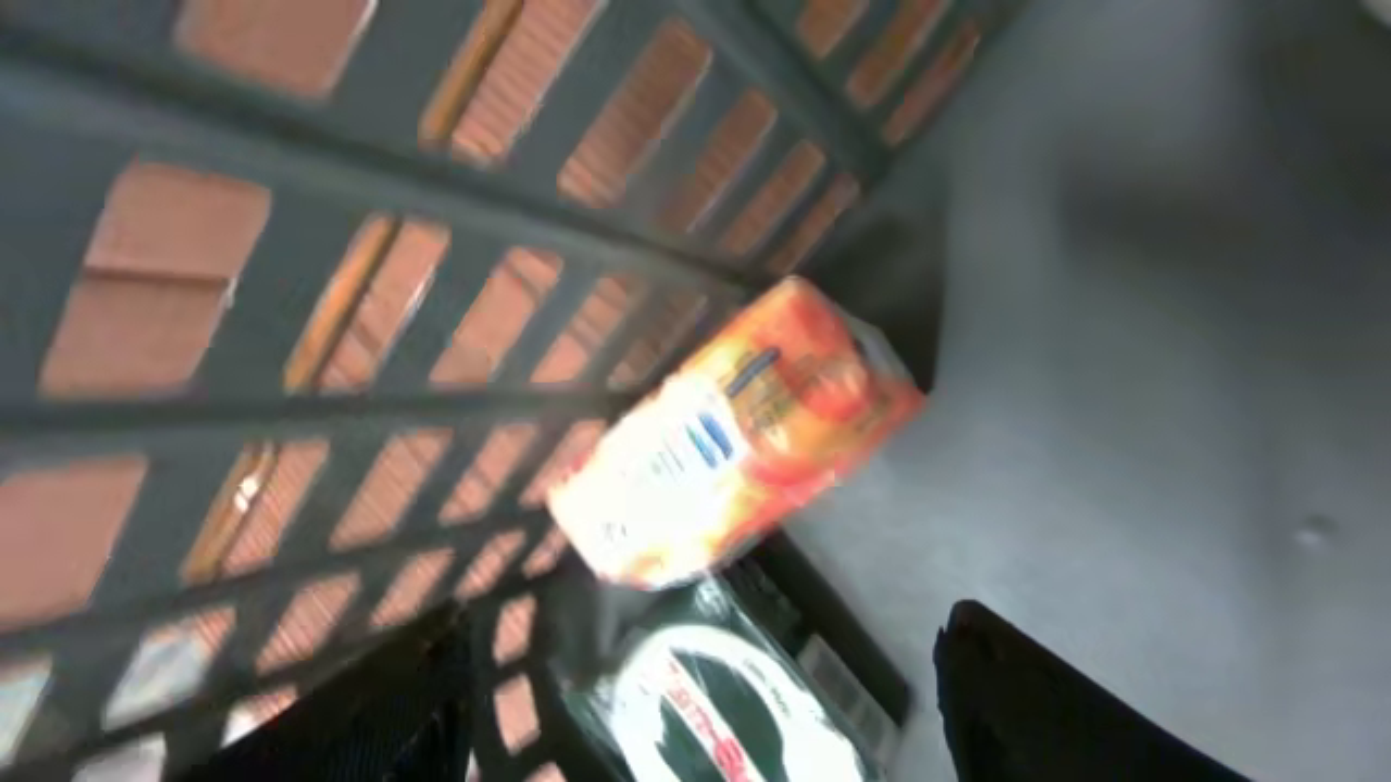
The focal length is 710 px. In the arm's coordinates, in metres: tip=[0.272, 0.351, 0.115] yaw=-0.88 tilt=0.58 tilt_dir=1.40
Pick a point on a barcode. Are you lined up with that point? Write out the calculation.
Barcode: pixel (842, 691)
Going straight down, the gripper lands at: (839, 517)
Offset right in the picture ≈ 0.004 m
Offset up in the picture ≈ -0.039 m
Picture right, in the arm's axes = (cos(yaw), sin(yaw)) = (cos(-0.88), sin(-0.88)) = (0.637, -0.771)
Picture up, in the arm's axes = (-sin(yaw), cos(yaw)) = (0.771, 0.637)
Move = offset right · picture right + offset up · picture up = 0.004 · (0.637, -0.771) + (-0.039) · (0.771, 0.637) = (-0.028, -0.028) m
Target = tip + move = (0.272, 0.351) + (-0.028, -0.028) = (0.244, 0.323) m
Length of the move = √((-0.028)² + (-0.028)²) = 0.040 m
Lined up (within 0.02 m)? 0.040 ≥ 0.02, so no
